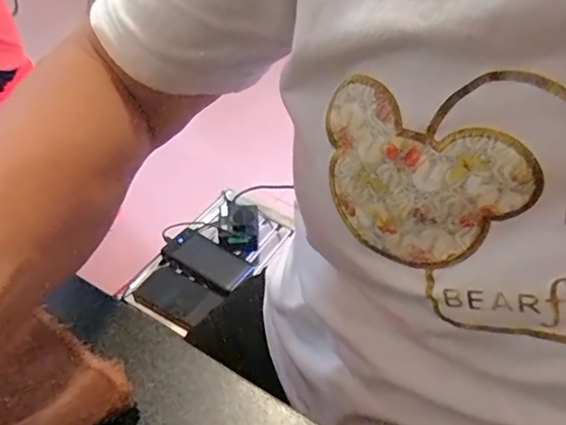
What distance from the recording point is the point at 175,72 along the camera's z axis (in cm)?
27.5

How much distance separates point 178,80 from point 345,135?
0.109 metres

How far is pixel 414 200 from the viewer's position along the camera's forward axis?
0.218m

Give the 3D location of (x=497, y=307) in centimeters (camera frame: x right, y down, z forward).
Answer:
(9.5, 4.2, 21.3)

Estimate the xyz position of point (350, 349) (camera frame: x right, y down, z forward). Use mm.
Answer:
(44, 90, 320)

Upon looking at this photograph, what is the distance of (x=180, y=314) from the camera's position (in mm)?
773

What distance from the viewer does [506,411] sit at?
245 millimetres

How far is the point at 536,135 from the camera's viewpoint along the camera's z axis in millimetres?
189

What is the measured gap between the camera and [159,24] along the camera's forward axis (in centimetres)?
25.2

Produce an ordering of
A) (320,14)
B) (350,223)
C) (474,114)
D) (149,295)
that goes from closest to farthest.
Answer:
1. (474,114)
2. (320,14)
3. (350,223)
4. (149,295)

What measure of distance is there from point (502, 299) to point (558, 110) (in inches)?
3.21

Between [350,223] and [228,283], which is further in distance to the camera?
[228,283]

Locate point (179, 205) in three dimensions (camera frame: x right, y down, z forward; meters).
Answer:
(-0.196, -0.014, 0.930)

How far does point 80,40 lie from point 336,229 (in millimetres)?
182

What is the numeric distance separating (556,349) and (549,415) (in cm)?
4.3

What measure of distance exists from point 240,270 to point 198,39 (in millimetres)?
593

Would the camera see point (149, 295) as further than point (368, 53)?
Yes

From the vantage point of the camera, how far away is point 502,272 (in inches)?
8.25

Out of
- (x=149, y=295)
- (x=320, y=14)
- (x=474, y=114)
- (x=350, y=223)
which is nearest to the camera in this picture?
(x=474, y=114)

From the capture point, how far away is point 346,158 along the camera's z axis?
9.22 inches

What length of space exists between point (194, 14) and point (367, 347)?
219 mm

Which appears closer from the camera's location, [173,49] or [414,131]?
[414,131]

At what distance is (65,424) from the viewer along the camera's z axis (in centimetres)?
21.0
